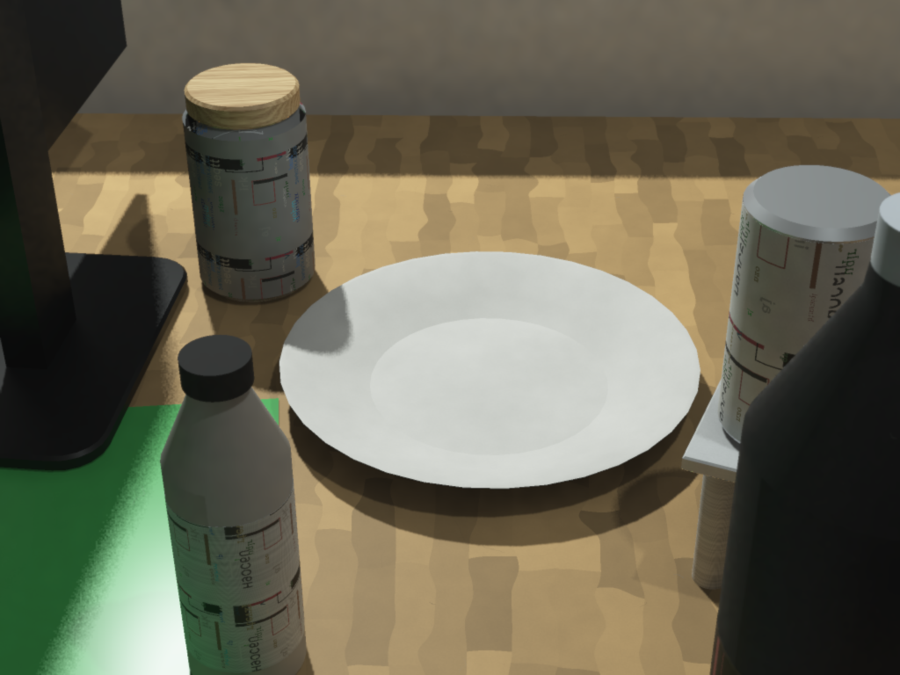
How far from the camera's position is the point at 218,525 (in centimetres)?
61.3

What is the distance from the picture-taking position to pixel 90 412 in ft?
2.74

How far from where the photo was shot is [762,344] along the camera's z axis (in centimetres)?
64.6

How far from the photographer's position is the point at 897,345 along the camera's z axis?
40.5 cm

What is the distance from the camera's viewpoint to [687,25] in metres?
1.15

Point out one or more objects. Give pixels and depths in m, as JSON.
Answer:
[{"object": "plate", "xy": [489, 369], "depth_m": 0.882}, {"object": "jar", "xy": [250, 181], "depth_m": 0.900}]

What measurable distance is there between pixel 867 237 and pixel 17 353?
0.50m

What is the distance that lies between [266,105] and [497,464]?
262mm

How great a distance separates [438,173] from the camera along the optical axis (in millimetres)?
1106

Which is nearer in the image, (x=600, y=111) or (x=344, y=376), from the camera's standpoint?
(x=344, y=376)

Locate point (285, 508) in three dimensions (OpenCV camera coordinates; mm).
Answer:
(-70, 73, 629)

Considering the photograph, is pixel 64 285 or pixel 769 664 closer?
pixel 769 664

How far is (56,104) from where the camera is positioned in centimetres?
93.6

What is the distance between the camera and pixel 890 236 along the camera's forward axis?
0.40 m

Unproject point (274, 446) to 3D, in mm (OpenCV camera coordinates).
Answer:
(-73, 45, 616)

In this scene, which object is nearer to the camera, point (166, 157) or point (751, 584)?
point (751, 584)

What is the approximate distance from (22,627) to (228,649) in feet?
0.39

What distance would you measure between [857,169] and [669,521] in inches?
17.64
